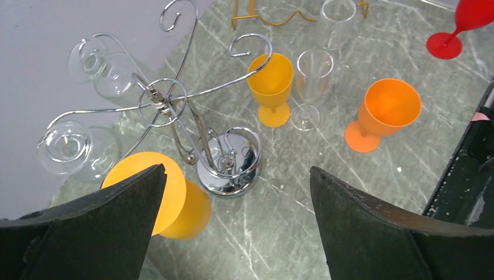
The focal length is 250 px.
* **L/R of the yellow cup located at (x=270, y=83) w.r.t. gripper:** Right
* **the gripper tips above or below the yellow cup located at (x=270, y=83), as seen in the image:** Below
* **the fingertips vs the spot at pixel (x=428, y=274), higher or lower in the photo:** Higher
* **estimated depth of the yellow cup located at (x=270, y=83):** 0.519 metres
